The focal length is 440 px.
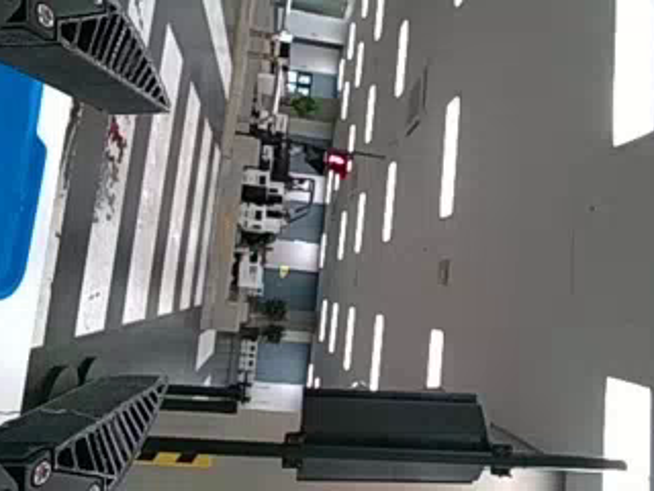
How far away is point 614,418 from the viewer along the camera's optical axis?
2.101m

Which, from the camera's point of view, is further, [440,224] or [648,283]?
[440,224]

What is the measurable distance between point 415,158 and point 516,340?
3.285 metres

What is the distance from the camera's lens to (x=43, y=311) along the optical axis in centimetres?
198.5

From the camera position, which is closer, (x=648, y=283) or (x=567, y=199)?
(x=648, y=283)

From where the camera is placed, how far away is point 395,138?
6.950 metres

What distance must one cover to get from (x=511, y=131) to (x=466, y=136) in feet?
2.803

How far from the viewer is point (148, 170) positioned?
126.81 inches

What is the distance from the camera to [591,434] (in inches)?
88.55

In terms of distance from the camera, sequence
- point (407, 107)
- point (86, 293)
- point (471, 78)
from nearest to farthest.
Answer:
point (86, 293) < point (471, 78) < point (407, 107)

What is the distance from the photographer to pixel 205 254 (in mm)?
5992

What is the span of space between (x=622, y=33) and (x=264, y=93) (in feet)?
25.088

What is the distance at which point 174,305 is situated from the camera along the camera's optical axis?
4486mm

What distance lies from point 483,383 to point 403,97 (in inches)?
185.49

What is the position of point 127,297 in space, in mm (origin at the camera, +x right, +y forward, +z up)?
(-1387, 3089, -363)

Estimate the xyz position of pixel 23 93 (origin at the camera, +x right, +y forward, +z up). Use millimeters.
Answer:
(-225, 327, 113)

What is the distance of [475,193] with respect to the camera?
3917 millimetres

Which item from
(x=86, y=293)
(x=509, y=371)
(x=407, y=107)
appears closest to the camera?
(x=86, y=293)

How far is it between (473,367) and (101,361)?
274.6 cm

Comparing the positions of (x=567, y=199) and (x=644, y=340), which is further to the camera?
(x=567, y=199)

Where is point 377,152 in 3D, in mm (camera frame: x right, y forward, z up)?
(935, 8248, 1741)

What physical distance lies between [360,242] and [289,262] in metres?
4.542

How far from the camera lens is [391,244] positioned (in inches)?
258.85
